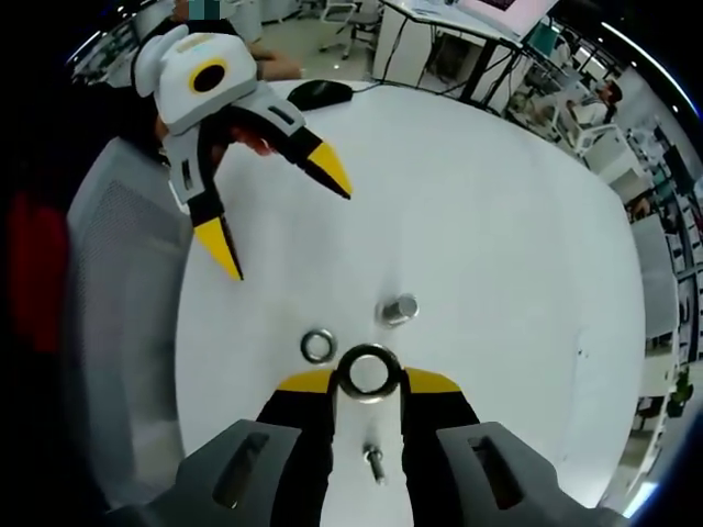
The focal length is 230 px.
- point column 367, row 448 z distance from camera: 0.191 m
- straight-line distance point column 212, row 250 to point column 361, row 447: 0.230 m
- depth at point column 475, row 351: 0.230 m
- point column 520, row 354 to point column 381, row 291 dist: 0.202 m
